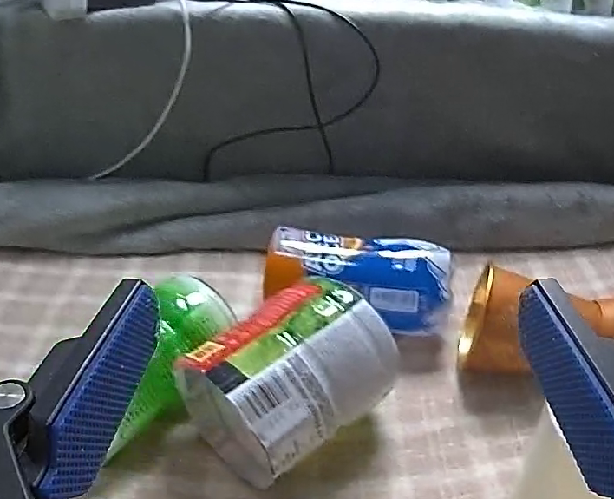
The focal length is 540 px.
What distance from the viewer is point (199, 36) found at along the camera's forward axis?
0.394m

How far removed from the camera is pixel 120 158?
1.481 feet

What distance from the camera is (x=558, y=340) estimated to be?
0.297 ft

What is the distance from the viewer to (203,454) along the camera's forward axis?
0.920 feet

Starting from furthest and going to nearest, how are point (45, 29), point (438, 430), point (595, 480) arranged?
point (45, 29) → point (438, 430) → point (595, 480)

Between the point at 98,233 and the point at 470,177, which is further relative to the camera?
the point at 470,177

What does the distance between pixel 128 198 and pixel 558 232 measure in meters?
0.371

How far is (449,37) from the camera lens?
39.5cm

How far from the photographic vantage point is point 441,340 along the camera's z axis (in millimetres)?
362

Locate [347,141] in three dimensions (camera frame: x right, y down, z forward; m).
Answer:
(0.034, -0.090, 0.442)

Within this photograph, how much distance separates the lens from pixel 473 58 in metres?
0.403

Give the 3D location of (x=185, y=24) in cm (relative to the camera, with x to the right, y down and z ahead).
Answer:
(-10.0, -17.4, 39.0)

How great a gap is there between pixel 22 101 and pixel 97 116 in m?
0.078

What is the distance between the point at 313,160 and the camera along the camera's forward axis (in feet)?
1.478

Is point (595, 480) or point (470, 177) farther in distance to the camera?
point (470, 177)

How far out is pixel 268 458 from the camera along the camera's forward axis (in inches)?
8.99

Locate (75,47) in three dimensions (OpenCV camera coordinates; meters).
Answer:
(-0.198, -0.161, 0.397)

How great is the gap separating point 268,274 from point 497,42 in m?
0.263

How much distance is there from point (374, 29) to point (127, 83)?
210 mm

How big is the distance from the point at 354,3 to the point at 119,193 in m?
0.253

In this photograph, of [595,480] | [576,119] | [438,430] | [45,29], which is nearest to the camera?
[595,480]

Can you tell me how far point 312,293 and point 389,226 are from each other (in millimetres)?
174

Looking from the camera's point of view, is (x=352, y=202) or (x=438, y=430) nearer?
(x=438, y=430)
